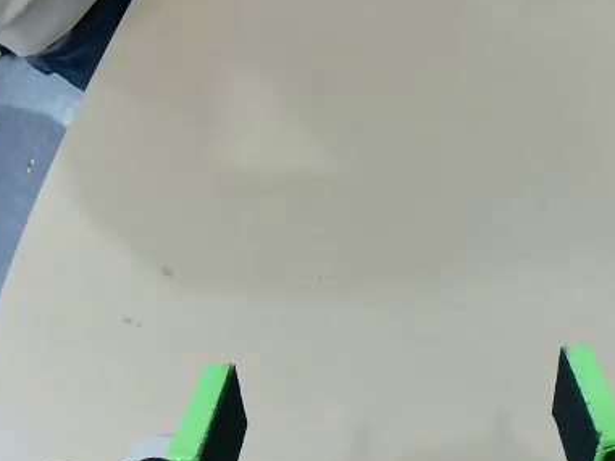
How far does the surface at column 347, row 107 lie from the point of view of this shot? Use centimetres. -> Somewhere near 47.7cm.
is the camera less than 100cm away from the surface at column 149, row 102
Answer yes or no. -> Yes.
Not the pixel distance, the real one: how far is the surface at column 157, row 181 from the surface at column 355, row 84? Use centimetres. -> Just about 19.9cm.
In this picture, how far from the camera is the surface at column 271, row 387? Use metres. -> It's roughly 0.450m from the lens.
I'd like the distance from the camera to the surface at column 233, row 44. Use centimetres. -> About 52.7cm from the camera.
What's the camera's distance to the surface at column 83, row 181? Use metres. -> 0.548m, roughly.
